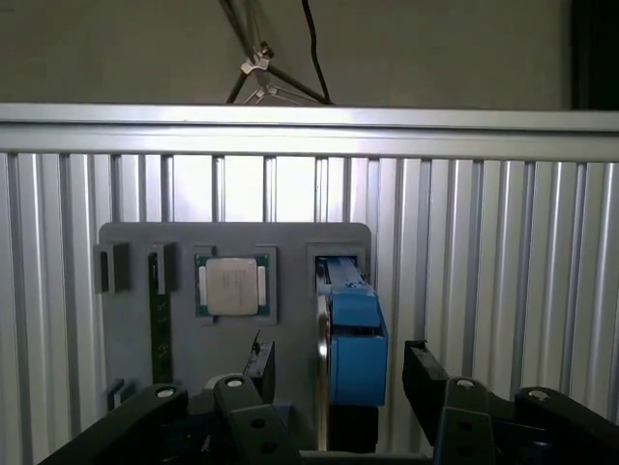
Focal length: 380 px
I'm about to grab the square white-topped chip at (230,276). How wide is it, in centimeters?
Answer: 3.6 cm.
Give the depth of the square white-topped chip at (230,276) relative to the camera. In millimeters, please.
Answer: 272 mm.
